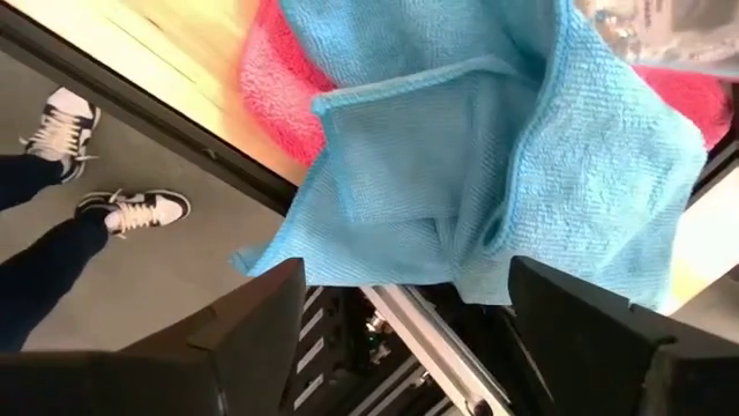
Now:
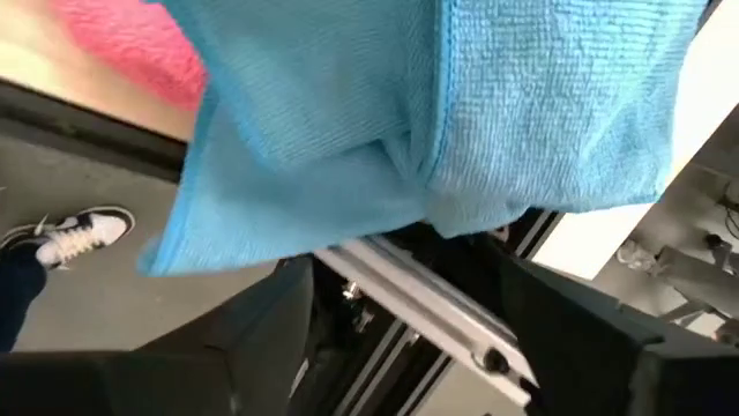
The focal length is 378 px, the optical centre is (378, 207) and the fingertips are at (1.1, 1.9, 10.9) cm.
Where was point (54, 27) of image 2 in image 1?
[232, 94]
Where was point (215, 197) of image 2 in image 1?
[306, 230]
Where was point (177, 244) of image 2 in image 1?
[273, 257]
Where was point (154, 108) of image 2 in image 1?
[280, 159]
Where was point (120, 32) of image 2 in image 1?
[275, 108]
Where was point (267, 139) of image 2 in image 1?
[355, 203]
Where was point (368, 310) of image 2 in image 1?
[386, 346]
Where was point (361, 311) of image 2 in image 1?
[379, 345]
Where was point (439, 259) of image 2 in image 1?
[457, 318]
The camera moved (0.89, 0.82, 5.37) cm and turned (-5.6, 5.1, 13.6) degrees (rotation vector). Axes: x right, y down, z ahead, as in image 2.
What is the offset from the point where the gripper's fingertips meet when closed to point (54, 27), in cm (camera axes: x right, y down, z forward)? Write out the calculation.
Same point in image 1: (232, 94)
Lens distortion: small
With the camera's turn undone = (232, 94) rotated by (5.6, -5.1, -13.6) degrees = (158, 92)
Shift in x = 158 - 54 = 104 px
Pixels from centre = 158 - 378 = -220 px
Depth = (focal length * move right - pixels from centre * move ahead) / shift = (378 * 0.89 - (-220) * 5.37) / 104 = (336.42 - (-1181.4)) / 104 = 1517.82 / 104 = 14.6 cm
Right of the camera ≈ -12.6 cm
Down from the camera ≈ -7.1 cm
From the fingertips = (right, down, depth) - fingertips = (-12.6, -7.1, 14.6) - (1.1, 1.9, 10.9) = (-13.7, -9.0, 3.7) cm
Between the fingers? no
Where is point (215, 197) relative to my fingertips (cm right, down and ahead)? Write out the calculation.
Same point in image 1: (306, 230)
Lens distortion: small
With the camera's turn undone = (306, 230) rotated by (5.6, -5.1, -13.6) degrees = (274, 214)
Shift in x = 274 - 215 = 59 px
Pixels from centre = 274 - 378 = -104 px
Depth = (focal length * move right - pixels from centre * move ahead) / shift = (378 * 0.89 - (-104) * 5.37) / 59 = (336.42 - (-558.48)) / 59 = 894.9 / 59 = 15.2 cm
Right of the camera = (x - centre x) * depth / focal length = (215 - 378) * 15.2 / 378 = -6.6 cm
Down from the camera = (y - centre y) * depth / focal length = (197 - 207) * 15.2 / 378 = -0.4 cm
From the fingertips = (right, down, depth) - fingertips = (-6.6, -0.4, 15.2) - (1.1, 1.9, 10.9) = (-7.7, -2.3, 4.3) cm
Between the fingers? no
